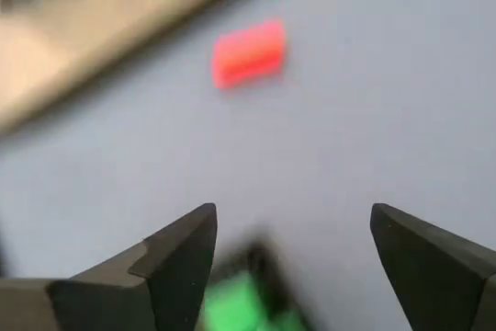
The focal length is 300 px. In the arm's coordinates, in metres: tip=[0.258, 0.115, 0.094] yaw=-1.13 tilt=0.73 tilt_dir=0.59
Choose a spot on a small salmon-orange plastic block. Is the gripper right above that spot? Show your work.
Small salmon-orange plastic block: pixel (250, 50)
Where the gripper would land: (302, 251)
Gap right in the image ≈ -0.039 m
Gap up in the image ≈ 0.178 m
Image right, in the arm's axes = (cos(yaw), sin(yaw)) = (cos(-1.13), sin(-1.13)) = (0.427, -0.904)
Image up, in the arm's axes = (-sin(yaw), cos(yaw)) = (0.904, 0.427)
Move = gap right · image right + gap up · image up = -0.039 · (0.427, -0.904) + 0.178 · (0.904, 0.427) = (0.144, 0.111) m
New position = tip + move = (0.258, 0.115) + (0.144, 0.111) = (0.402, 0.226) m
Distance to move = √(0.144² + 0.111²) = 0.182 m
Lined up (within 0.02 m)? 0.182 ≥ 0.02, so no
